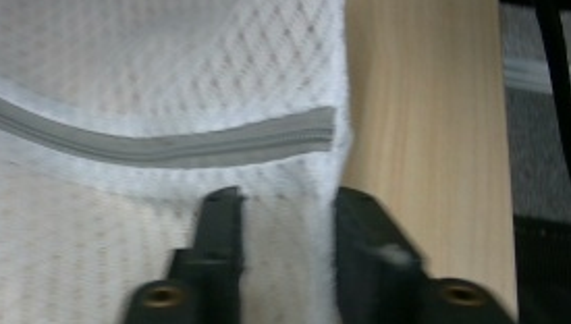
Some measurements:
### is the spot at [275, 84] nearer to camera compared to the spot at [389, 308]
No

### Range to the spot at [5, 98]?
Around 14.7 centimeters

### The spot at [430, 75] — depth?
Around 18.6 centimeters

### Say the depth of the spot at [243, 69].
Around 14.3 centimeters

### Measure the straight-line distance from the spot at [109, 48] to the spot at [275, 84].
Around 6.8 centimeters

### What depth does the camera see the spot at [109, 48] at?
Around 16.3 centimeters

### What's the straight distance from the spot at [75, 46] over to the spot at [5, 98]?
Around 3.2 centimeters

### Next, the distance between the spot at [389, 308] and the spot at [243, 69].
Around 9.3 centimeters

